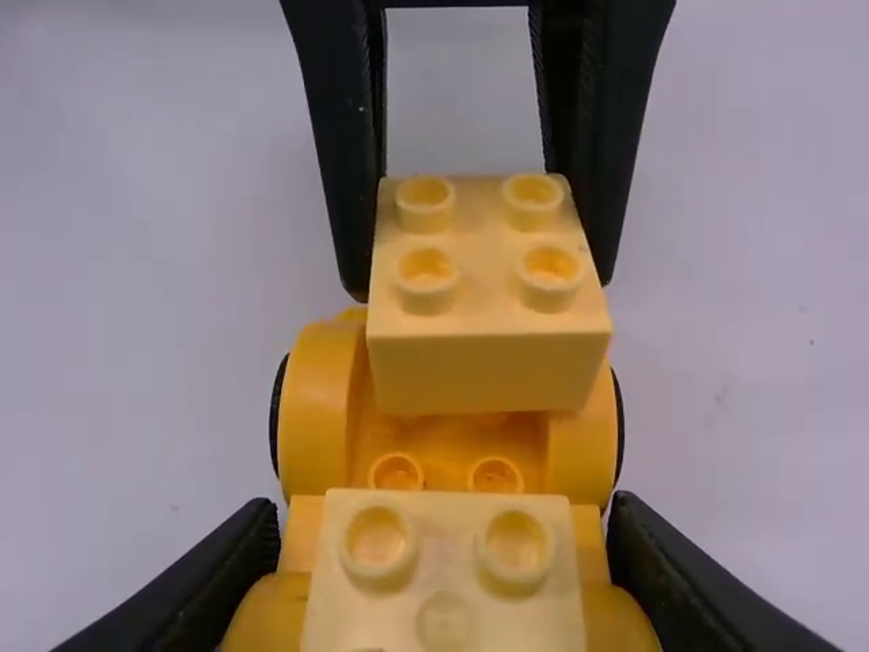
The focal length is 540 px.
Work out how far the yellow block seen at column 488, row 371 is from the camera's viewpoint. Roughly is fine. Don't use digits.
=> Three inches.
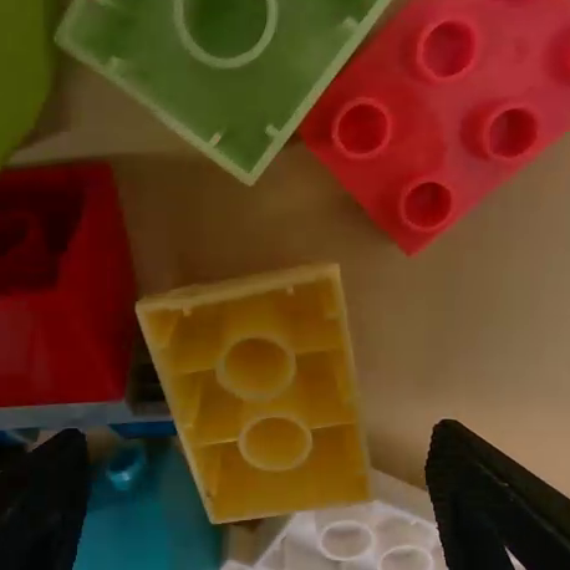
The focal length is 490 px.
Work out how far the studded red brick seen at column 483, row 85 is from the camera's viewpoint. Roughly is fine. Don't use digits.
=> Three inches.
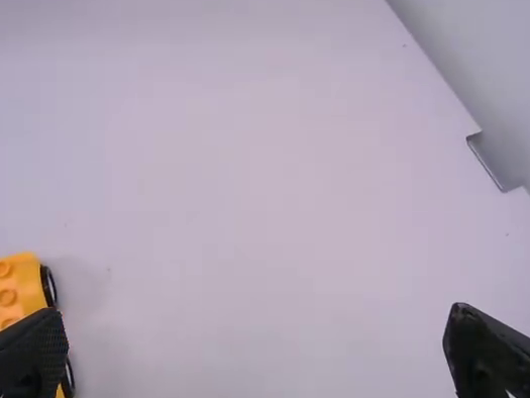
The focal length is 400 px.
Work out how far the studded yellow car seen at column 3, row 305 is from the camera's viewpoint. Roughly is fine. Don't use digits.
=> Eight inches.
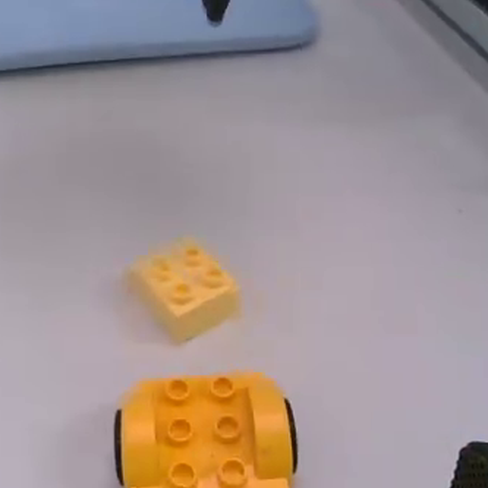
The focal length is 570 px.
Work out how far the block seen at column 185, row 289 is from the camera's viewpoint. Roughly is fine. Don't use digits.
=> Ten inches.
